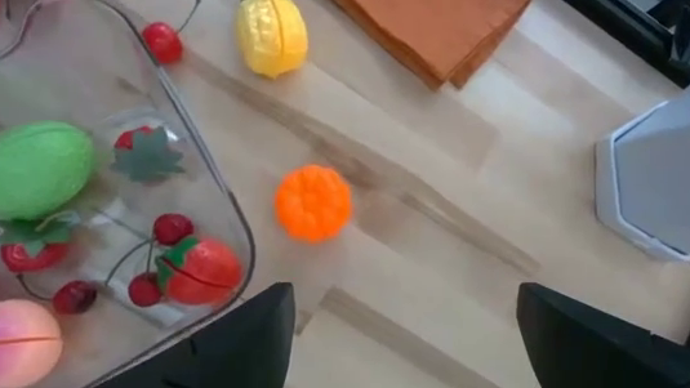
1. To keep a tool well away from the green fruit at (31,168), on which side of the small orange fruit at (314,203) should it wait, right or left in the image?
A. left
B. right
B.
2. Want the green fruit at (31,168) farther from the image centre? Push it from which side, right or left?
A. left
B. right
B.
